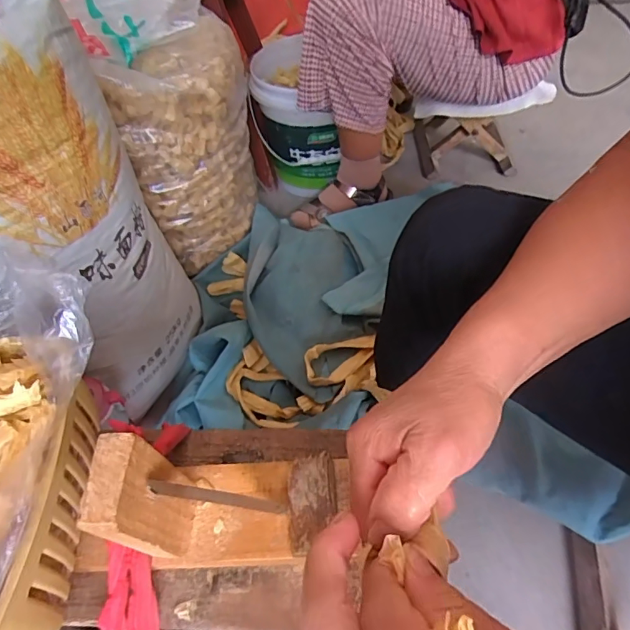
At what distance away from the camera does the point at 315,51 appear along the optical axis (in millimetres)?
737

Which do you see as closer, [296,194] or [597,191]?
[597,191]

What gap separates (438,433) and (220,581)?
0.603 ft

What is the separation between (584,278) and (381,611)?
0.214 m

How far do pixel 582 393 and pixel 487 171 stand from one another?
34.35 inches

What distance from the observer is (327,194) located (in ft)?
3.175

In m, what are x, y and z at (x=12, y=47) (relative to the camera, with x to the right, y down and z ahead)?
(-0.259, -0.229, 0.386)

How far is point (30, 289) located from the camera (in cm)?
27.2

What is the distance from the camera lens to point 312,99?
0.787 meters

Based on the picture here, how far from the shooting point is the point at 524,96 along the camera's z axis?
2.907 ft

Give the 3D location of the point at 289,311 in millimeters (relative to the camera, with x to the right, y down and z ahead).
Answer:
(-42, -6, 766)

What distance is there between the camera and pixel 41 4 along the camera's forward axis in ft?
1.349

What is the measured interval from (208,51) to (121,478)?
70.9 cm

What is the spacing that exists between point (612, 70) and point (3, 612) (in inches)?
73.31

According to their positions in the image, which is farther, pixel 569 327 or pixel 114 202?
pixel 114 202

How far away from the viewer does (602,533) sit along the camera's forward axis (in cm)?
53.4

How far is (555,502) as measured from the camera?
0.551m

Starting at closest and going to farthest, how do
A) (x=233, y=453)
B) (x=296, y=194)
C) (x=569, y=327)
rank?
(x=569, y=327) < (x=233, y=453) < (x=296, y=194)

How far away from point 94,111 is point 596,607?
31.29 inches

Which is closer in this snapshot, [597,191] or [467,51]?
[597,191]

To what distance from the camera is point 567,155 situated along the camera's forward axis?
1.130m

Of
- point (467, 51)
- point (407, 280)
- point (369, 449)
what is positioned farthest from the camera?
point (467, 51)

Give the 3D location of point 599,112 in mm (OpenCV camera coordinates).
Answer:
(720, -514, 1182)
